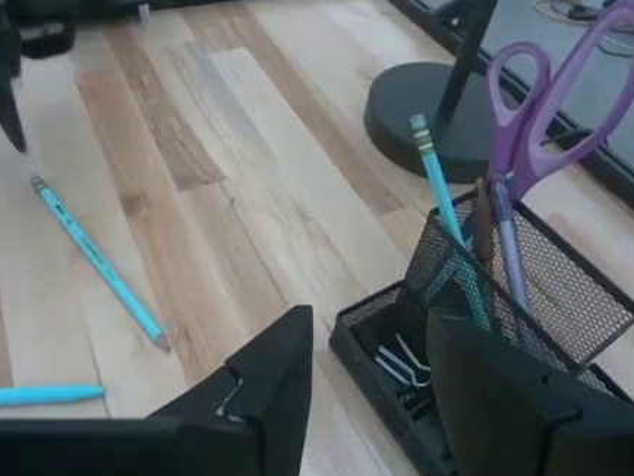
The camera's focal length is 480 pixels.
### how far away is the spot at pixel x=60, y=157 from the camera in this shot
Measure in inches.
15.1 in

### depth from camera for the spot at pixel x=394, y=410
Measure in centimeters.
25.9 cm

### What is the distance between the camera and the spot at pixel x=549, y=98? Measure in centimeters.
23.7 cm

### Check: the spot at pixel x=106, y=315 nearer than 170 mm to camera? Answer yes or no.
no

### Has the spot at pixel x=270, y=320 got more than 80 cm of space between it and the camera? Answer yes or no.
no

